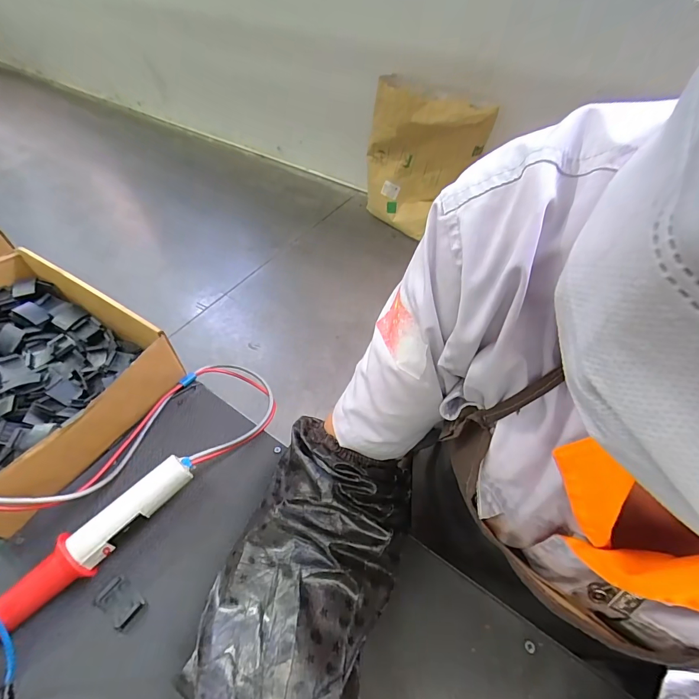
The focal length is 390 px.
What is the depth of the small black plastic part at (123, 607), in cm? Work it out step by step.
Endpoints: (104, 585), (133, 619)
Real size ≈ 3.7 cm
Apparent size = sqrt((133 - 104)^2 + (619 - 585)^2) = 45 px
Distance = focal length * real size / apparent size = 390 * 3.7 / 45 = 32.1 cm
